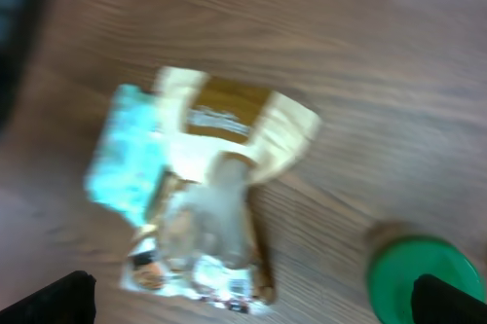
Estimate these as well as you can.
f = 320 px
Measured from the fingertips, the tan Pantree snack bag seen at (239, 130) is 17.6cm away.
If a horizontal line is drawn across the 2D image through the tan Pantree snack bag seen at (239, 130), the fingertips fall below it.
